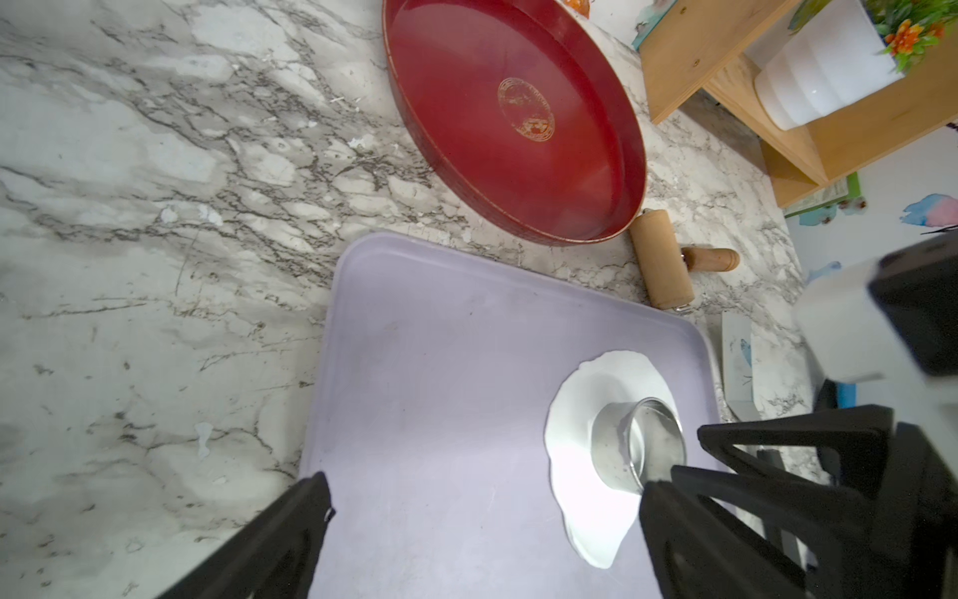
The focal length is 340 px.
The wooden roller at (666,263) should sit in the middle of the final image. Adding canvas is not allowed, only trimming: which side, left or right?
Left
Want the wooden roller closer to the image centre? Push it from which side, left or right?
Right
